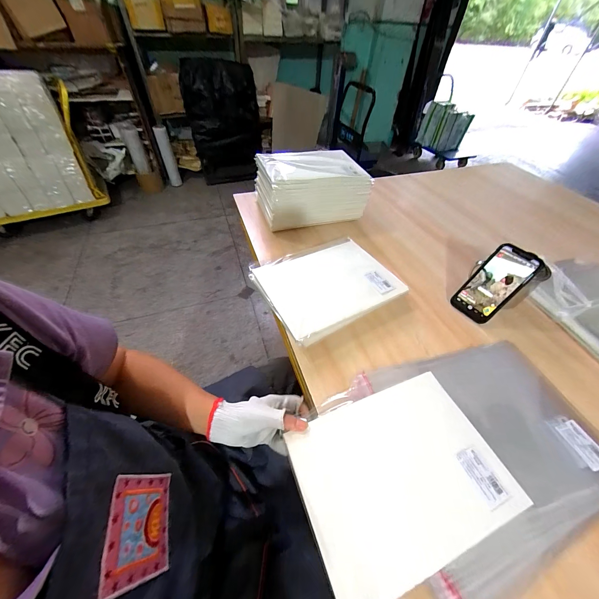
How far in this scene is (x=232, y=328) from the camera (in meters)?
1.45

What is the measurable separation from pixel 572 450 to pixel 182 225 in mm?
2307

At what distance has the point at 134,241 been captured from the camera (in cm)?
194.2

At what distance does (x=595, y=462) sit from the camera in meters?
0.35

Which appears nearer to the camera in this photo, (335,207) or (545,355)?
(545,355)

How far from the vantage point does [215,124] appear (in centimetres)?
212.2

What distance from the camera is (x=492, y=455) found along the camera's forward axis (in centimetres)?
34.7

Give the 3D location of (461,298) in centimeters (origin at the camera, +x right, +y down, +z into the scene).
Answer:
(33.6, -0.2, 53.2)

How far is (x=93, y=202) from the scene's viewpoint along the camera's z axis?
6.480 feet

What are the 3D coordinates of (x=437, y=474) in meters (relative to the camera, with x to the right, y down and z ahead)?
(0.180, 0.229, 0.336)

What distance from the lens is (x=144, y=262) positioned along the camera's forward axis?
1841mm

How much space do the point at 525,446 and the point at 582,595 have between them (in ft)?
0.47

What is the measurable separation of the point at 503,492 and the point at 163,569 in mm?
391

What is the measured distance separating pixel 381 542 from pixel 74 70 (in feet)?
9.68

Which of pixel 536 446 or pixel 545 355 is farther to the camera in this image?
pixel 545 355

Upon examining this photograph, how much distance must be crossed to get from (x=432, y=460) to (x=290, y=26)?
2.85 m

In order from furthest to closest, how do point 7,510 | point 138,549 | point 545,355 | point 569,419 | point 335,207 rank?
point 335,207 → point 545,355 → point 569,419 → point 138,549 → point 7,510

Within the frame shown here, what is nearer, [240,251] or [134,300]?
[134,300]

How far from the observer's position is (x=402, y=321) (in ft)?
1.67

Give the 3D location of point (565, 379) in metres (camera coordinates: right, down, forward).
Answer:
(0.456, 0.138, 0.439)

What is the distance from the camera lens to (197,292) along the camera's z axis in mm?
1647

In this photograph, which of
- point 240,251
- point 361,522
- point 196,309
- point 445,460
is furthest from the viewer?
point 240,251

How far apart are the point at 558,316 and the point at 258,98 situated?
274.2 cm
